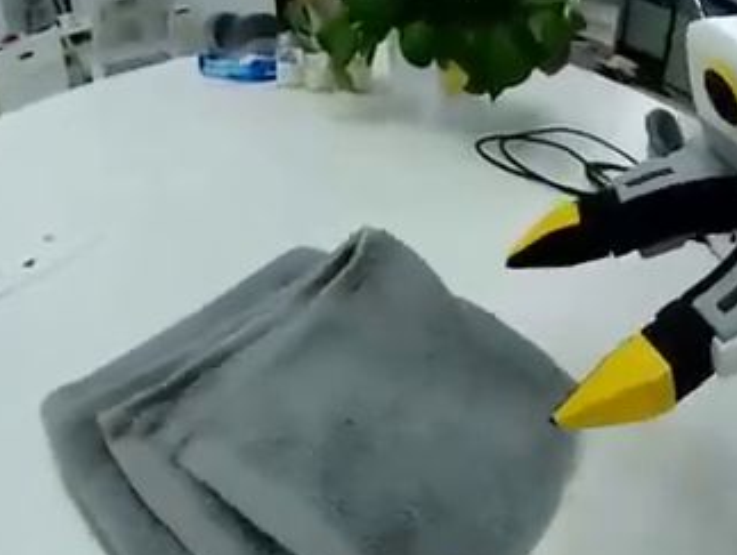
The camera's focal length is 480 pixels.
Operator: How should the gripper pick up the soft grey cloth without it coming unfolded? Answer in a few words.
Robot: Pinch all layers together gently
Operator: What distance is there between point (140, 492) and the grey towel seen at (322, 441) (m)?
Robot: About 0.074 meters.
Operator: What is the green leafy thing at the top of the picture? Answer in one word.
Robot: Plant
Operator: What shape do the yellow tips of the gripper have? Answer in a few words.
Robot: Tapered to a point
